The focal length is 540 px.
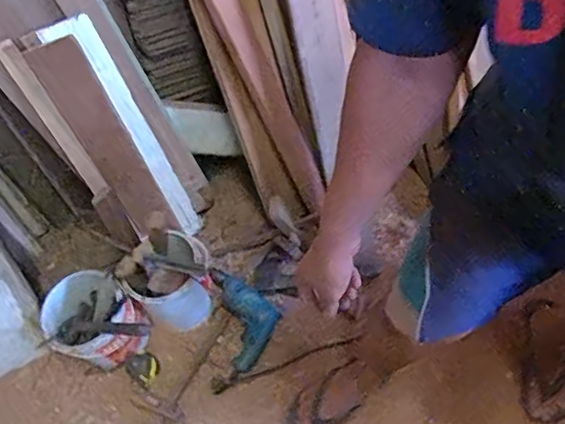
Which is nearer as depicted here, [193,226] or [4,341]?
[4,341]

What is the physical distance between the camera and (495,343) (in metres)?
1.23

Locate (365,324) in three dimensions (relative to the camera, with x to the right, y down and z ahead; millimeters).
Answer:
(194, 263, 1266)

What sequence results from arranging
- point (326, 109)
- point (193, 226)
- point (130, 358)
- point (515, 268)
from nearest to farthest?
point (515, 268), point (326, 109), point (130, 358), point (193, 226)

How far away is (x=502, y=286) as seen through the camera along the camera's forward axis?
699 millimetres

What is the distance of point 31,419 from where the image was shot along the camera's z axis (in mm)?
1255

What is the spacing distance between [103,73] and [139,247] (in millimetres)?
383

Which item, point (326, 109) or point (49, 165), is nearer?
point (326, 109)

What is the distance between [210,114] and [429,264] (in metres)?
0.86

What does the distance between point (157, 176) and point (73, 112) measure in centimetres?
25.3

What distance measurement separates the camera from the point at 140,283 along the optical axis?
1.23m

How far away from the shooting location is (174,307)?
4.327 ft

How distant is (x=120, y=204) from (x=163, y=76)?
0.33m

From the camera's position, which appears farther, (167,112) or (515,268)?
(167,112)

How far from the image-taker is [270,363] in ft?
4.15

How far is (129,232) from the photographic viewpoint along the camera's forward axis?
3.955 ft

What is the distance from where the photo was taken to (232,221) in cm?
149.9

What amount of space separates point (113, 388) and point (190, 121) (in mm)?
670

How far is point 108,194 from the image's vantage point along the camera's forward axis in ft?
3.85

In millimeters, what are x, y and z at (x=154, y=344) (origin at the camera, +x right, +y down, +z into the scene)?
(-305, 316, 1296)

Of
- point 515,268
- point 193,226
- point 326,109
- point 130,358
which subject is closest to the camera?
point 515,268

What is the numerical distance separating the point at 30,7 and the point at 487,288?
93.0 centimetres

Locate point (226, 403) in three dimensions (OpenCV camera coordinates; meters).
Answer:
(-0.126, 0.434, 1.224)
